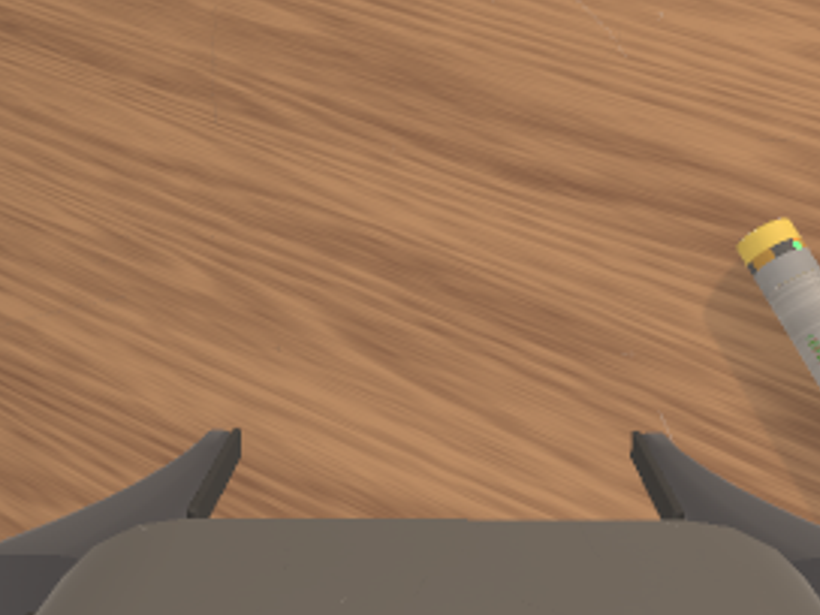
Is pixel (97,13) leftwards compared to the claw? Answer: Yes
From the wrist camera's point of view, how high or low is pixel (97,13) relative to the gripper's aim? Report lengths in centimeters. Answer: Up 8.5cm
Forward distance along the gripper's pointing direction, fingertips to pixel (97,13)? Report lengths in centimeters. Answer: 15.1cm
